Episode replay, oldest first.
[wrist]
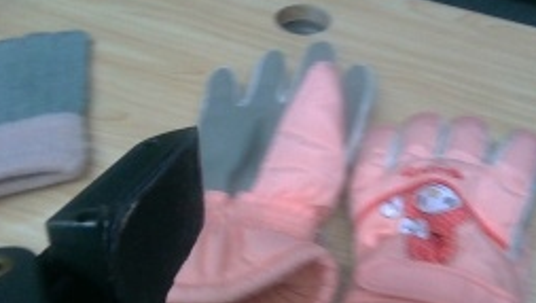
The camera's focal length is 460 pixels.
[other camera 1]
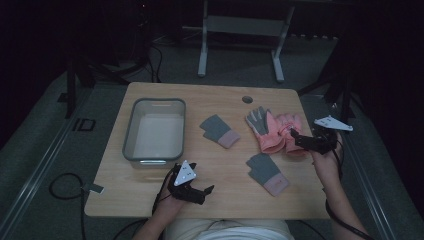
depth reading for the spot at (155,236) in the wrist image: 3 inches
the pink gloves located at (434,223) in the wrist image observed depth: 8 inches
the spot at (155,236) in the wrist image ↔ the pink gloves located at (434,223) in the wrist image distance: 7 inches
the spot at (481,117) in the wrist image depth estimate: 13 inches
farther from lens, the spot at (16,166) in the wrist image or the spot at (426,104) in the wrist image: the spot at (426,104) in the wrist image
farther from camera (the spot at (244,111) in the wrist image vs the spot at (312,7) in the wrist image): the spot at (312,7) in the wrist image
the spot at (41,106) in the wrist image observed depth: 13 inches
